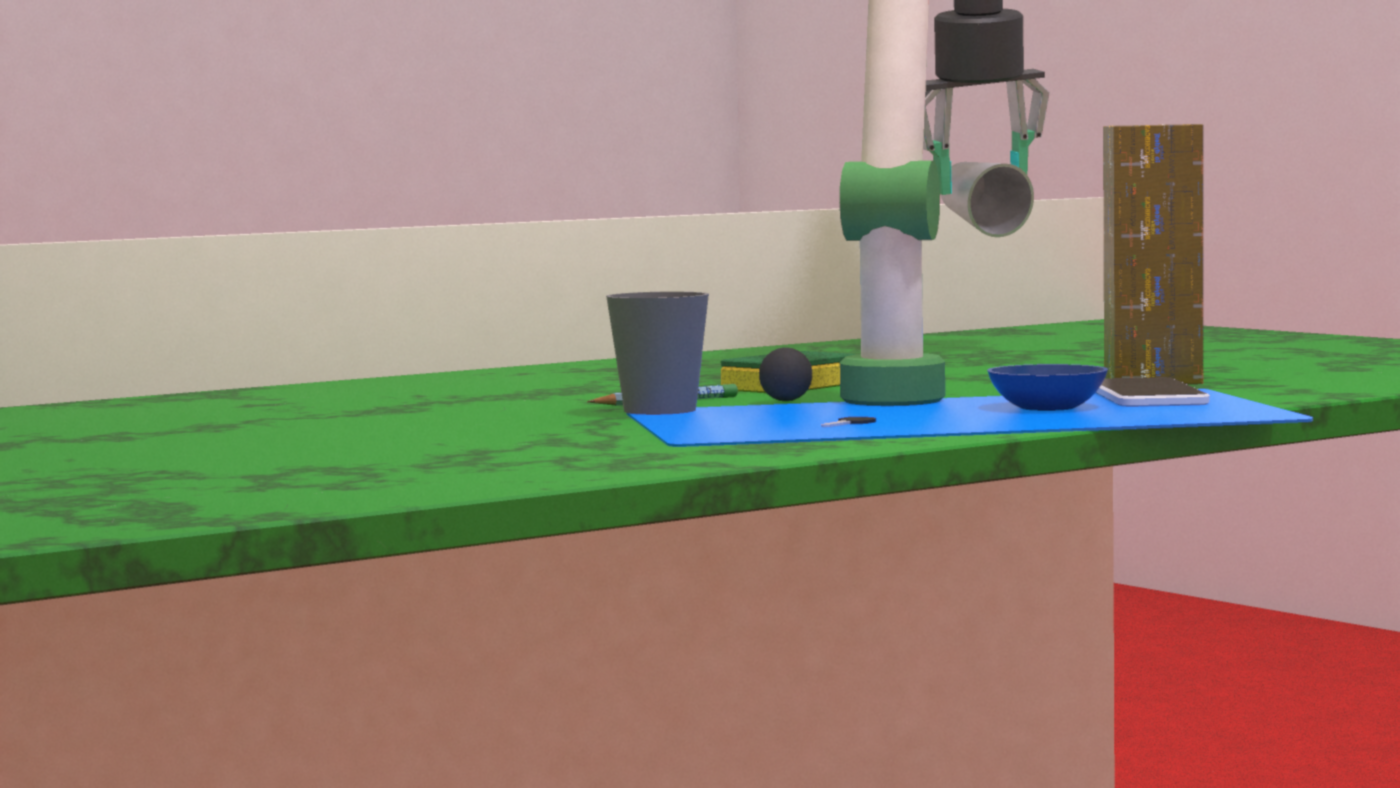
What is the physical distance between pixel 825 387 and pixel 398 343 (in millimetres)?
428

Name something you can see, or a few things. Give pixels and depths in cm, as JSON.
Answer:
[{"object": "ball", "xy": [785, 374], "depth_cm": 203.8}, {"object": "phone", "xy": [1151, 392], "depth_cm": 199.5}]

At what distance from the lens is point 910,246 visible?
201.7 cm

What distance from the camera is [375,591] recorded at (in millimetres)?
2380

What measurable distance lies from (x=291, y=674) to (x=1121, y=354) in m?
0.790

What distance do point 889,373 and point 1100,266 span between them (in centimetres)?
93.0

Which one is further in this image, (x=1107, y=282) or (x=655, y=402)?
(x=1107, y=282)

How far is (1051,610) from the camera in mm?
2872

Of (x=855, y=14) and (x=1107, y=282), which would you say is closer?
(x=1107, y=282)

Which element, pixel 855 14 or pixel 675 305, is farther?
pixel 855 14

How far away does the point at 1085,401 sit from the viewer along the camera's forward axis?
196.3 cm

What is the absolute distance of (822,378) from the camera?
2177 millimetres

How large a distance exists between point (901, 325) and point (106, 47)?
10.767 ft

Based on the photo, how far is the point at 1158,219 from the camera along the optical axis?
2.140 meters

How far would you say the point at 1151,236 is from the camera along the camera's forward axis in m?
2.142

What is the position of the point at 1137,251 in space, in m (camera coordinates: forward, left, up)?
(2.144, -0.359, 0.117)

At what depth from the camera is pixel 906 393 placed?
6.586 ft

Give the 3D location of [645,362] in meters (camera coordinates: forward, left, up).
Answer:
(1.976, 0.041, 0.024)
